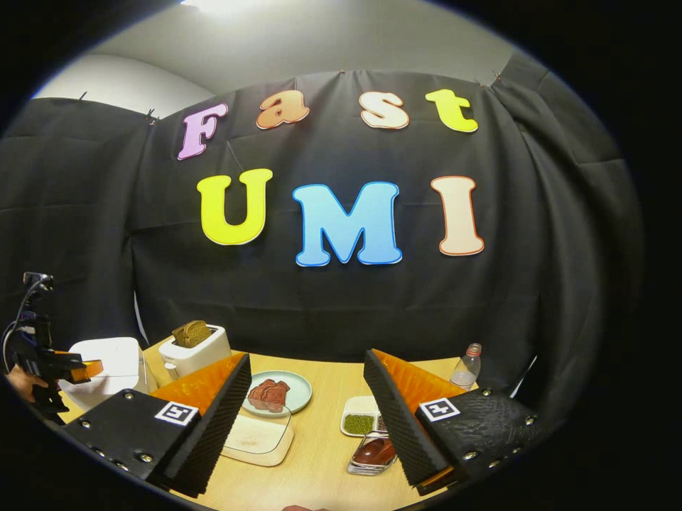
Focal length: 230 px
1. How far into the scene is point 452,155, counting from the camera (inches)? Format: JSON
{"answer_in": 27.1}
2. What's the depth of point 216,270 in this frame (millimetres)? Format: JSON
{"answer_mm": 743}
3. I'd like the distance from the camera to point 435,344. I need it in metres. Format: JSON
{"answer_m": 0.699}
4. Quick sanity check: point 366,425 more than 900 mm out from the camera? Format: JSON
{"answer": false}
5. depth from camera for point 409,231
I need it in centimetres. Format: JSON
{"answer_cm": 70.4}
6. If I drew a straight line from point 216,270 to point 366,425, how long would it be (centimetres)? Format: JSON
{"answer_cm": 73.7}
